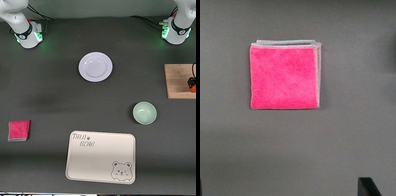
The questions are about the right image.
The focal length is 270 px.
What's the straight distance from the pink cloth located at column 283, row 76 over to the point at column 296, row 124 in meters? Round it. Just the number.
0.09
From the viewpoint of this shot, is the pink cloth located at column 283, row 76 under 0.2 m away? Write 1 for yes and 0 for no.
0
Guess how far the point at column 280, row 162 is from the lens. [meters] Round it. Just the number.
0.50
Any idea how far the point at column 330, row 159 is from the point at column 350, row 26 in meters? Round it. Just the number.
0.24
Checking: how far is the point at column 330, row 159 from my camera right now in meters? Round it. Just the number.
0.50
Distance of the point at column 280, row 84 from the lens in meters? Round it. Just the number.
0.46
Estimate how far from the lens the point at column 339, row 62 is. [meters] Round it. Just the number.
0.48
